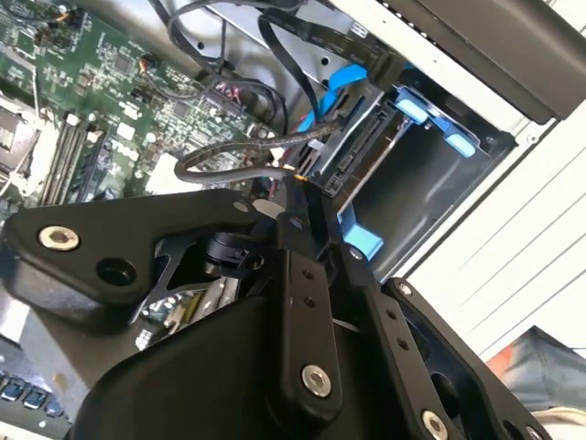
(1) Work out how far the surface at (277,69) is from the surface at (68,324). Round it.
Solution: 28 cm
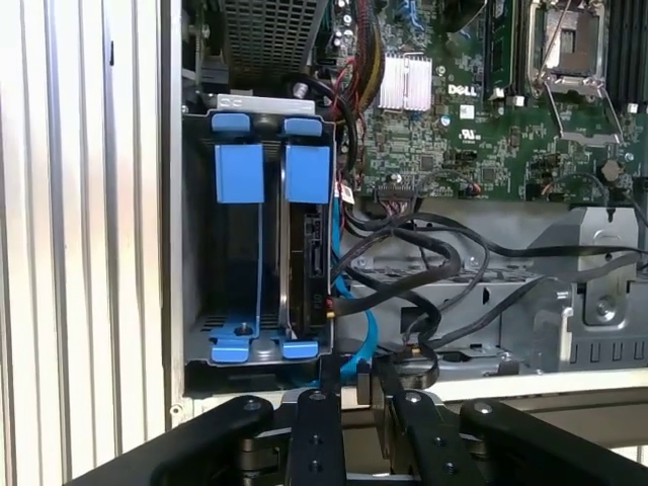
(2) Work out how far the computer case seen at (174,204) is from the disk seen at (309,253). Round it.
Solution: 6 cm
